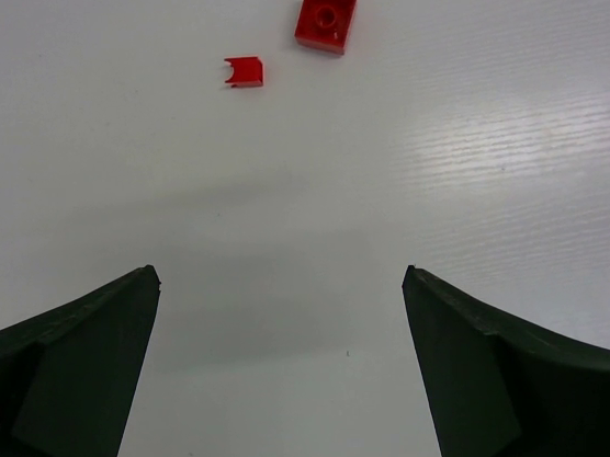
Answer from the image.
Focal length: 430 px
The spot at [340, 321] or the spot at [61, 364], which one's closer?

spot at [61, 364]

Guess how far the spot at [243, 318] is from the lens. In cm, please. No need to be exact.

31

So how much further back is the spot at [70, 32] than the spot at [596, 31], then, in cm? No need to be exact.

4

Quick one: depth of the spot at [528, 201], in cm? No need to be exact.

28

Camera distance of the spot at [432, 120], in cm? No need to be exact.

28

